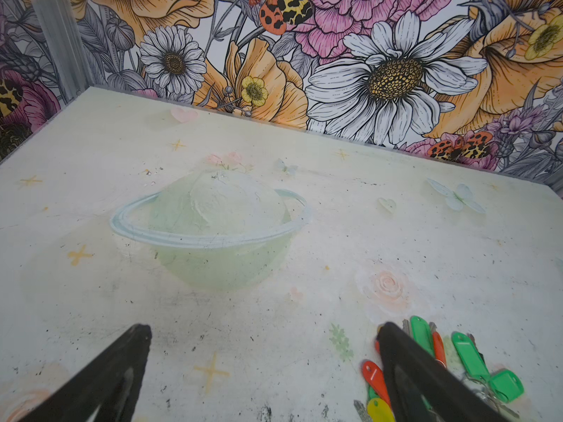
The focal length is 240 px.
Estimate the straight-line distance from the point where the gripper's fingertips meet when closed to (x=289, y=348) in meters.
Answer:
0.180

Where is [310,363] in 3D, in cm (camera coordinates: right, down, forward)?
(2.9, 14.5, 25.0)

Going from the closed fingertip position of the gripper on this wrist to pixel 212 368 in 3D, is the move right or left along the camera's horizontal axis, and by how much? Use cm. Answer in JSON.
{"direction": "left", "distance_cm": 5.8}

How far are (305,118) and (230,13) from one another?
0.792 feet

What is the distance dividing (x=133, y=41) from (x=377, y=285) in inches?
22.88

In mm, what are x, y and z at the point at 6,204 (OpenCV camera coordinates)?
(-328, -7, 258)

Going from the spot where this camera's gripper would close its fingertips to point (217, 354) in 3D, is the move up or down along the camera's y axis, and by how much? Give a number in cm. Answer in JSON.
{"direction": "down", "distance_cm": 8.2}

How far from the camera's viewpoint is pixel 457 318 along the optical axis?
334 mm

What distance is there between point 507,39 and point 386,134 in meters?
0.239

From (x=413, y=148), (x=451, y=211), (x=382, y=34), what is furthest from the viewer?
(x=413, y=148)

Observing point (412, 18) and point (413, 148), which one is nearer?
point (412, 18)

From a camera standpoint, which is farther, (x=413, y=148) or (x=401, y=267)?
(x=413, y=148)

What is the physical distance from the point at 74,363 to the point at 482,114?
0.794 m

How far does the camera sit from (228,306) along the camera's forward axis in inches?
10.24

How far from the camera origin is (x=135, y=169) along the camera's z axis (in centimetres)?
34.1

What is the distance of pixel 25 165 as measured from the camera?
295 mm

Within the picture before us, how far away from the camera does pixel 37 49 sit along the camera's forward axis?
1.201 feet

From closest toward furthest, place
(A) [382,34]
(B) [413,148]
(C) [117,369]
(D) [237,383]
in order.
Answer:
(C) [117,369]
(D) [237,383]
(A) [382,34]
(B) [413,148]

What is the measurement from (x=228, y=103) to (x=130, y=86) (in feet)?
0.704

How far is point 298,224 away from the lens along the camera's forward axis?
1.184 ft

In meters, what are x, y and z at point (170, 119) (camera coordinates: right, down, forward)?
(-0.215, -0.165, 0.436)

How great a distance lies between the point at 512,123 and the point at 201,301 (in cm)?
74.8

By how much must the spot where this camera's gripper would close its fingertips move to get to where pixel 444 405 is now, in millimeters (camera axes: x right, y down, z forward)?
(51, 0, -28)

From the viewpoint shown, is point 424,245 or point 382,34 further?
point 382,34

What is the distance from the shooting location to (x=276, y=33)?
0.430 metres

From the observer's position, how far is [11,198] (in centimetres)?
26.3

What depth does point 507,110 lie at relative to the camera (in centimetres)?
55.4
